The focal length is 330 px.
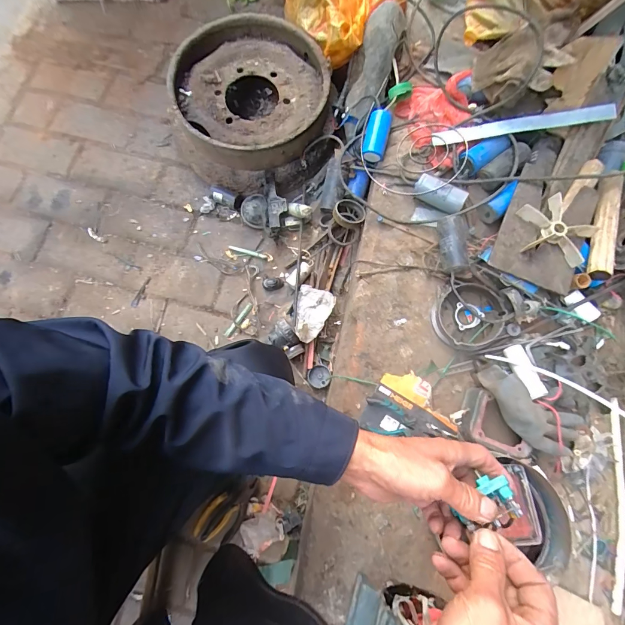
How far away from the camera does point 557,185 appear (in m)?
0.675

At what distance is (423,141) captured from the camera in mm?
745

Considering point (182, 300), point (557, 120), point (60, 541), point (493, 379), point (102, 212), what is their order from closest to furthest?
1. point (60, 541)
2. point (493, 379)
3. point (557, 120)
4. point (182, 300)
5. point (102, 212)

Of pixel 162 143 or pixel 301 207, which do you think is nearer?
pixel 301 207

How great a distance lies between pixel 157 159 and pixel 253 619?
1.131m

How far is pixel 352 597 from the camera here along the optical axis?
0.566m

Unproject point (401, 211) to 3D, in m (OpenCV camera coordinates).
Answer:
(0.198, -0.224, 0.740)

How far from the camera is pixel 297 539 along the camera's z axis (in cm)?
73.3

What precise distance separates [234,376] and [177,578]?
0.678 m

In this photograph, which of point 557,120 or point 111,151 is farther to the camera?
point 111,151

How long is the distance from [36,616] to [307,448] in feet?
0.673

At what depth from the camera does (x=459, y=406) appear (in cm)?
63.3

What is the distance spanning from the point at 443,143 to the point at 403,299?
1.165 feet

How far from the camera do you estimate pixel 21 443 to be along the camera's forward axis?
21.4cm

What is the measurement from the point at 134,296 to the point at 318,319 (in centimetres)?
50.0

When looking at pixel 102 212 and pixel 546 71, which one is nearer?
pixel 546 71

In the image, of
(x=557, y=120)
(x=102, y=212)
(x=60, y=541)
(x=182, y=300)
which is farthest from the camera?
(x=102, y=212)

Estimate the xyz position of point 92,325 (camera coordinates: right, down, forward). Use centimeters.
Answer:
(-20.6, 1.2, 31.1)

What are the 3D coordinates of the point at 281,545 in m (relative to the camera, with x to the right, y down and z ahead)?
(-0.067, 0.507, 0.726)

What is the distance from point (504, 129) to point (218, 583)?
101.6 centimetres

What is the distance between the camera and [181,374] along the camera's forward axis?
1.014 feet

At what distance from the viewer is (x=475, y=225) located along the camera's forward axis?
713mm

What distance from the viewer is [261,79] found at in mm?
953
